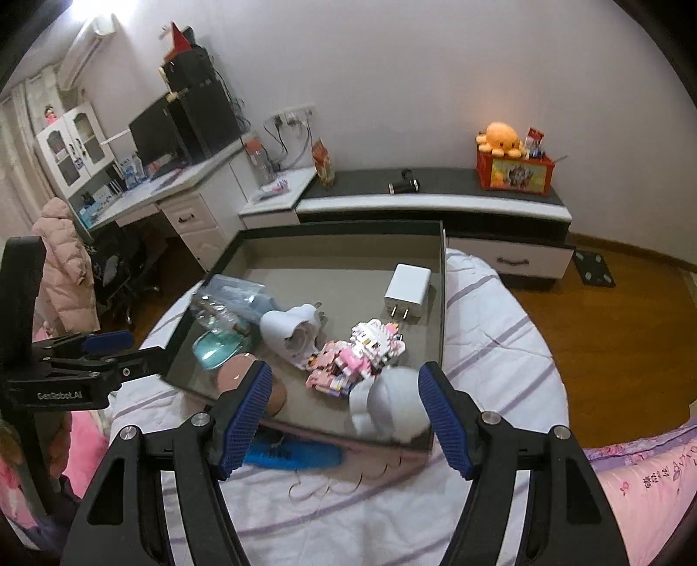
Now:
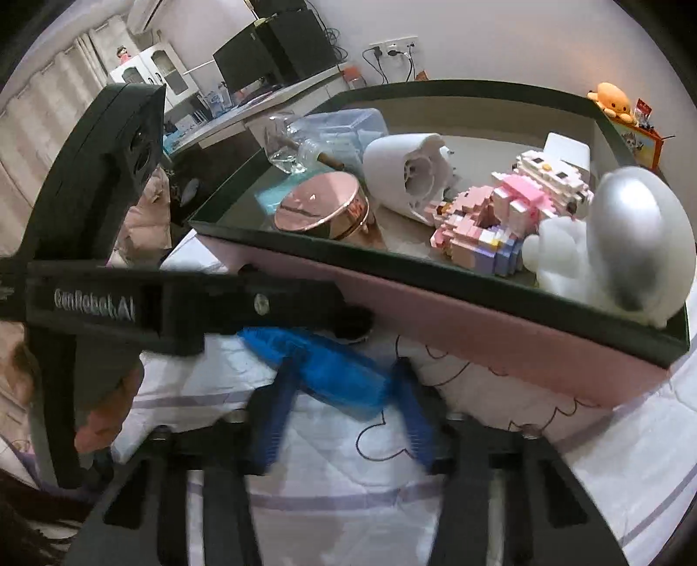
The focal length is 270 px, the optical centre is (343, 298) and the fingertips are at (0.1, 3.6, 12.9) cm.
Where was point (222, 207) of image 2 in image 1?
[169, 359]
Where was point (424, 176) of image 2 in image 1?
[300, 335]
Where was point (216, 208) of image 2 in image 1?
[164, 360]
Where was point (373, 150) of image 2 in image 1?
[265, 323]
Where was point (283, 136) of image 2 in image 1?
[206, 305]
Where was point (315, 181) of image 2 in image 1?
[231, 361]
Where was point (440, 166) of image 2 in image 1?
[310, 328]
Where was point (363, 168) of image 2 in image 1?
[260, 329]
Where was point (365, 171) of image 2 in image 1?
[262, 334]
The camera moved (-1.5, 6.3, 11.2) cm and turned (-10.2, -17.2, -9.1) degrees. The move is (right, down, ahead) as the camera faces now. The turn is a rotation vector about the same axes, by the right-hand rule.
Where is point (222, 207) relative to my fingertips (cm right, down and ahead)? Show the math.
Match in image 1: (169, 359)
Lens distortion: too large to triangulate
Estimated depth ≈ 19.1 cm
Right of the camera ≈ -9.7 cm
Down from the camera ≈ -7.3 cm
From the fingertips = (right, down, depth) − fingertips = (-9.7, -7.3, 19.1) − (0.1, 3.6, 12.9) = (-9.8, -10.9, 6.2) cm
Between the fingers? no
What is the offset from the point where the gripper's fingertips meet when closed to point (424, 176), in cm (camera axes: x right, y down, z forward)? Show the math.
Match in image 1: (300, 335)
Lens distortion: too large to triangulate
Estimated depth ≈ 13.6 cm
Right of the camera ≈ 4.6 cm
Down from the camera ≈ -6.9 cm
From the fingertips = (right, down, depth) − fingertips = (4.6, -6.9, 13.6) − (0.1, 3.6, 12.9) = (4.5, -10.5, 0.7) cm
Between the fingers? no
